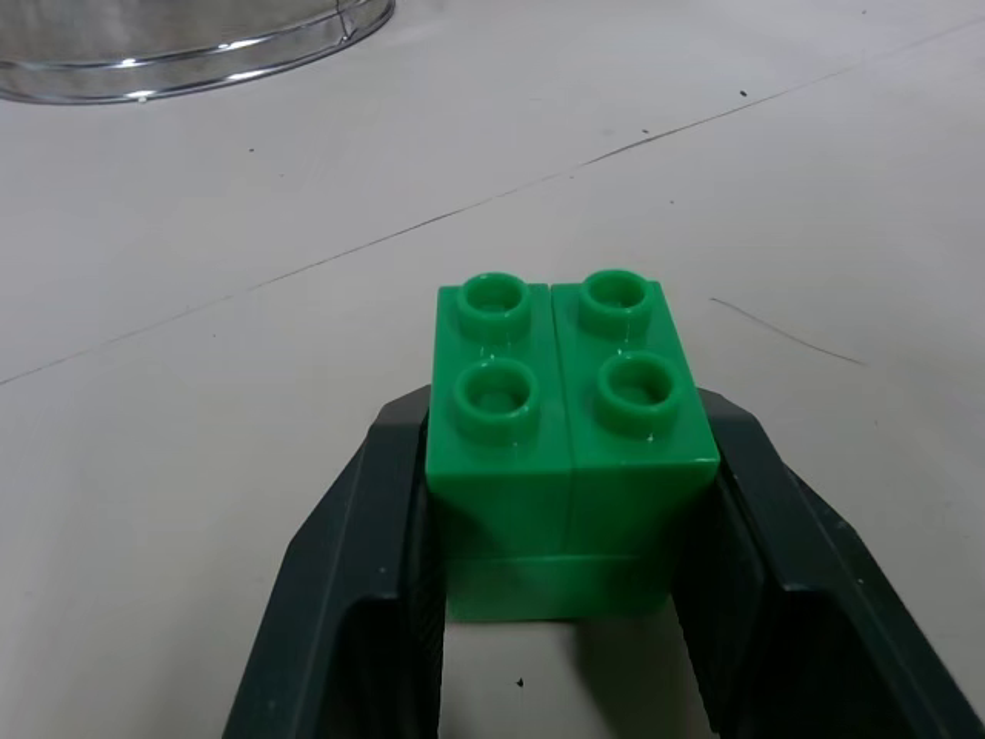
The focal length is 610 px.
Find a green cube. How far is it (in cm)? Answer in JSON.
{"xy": [497, 468], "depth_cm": 6.7}
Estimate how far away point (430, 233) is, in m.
0.168
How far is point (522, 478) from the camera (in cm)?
6.7
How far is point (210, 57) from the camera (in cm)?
24.9
